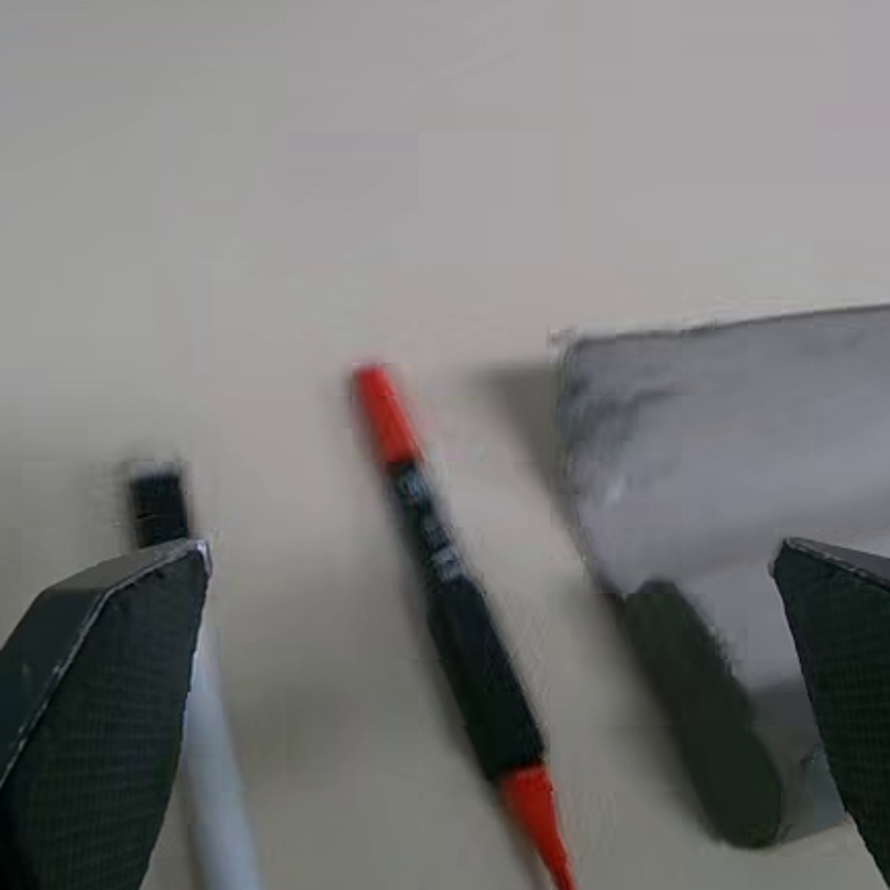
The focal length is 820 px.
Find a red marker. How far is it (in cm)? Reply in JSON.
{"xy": [497, 722], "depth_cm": 17.2}
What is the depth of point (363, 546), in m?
0.20
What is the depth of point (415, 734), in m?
0.17
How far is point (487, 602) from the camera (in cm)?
18.8
